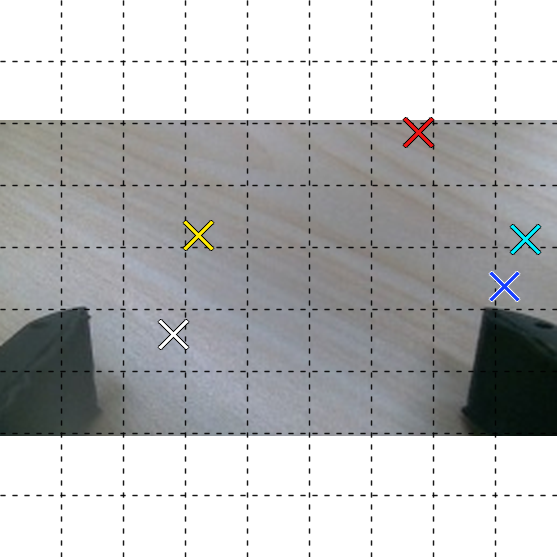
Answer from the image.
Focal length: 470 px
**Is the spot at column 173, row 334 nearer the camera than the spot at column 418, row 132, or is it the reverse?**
spot at column 173, row 334

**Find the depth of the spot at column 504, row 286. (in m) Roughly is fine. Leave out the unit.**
0.12

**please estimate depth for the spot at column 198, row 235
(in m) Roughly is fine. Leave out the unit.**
0.12

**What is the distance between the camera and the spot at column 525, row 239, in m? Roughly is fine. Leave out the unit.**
0.13

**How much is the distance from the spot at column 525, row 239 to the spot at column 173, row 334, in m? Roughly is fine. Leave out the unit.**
0.10

